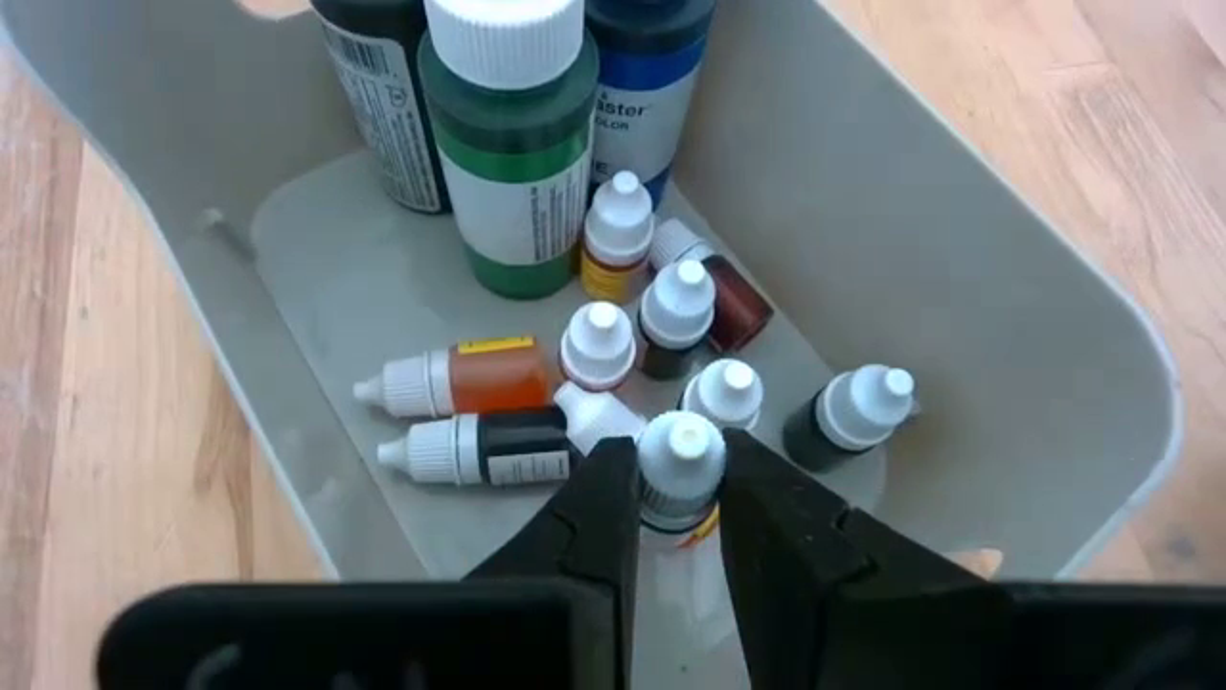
To grasp the stray bottle at (500, 449), what opening width is needed, in centimeters?
Answer:
1.6cm
Sanity check: how long is the stray bottle at (500, 449) really?
(A) 4.9cm
(B) 24.9cm
(C) 8.4cm
(D) 14.5cm
Answer:
A
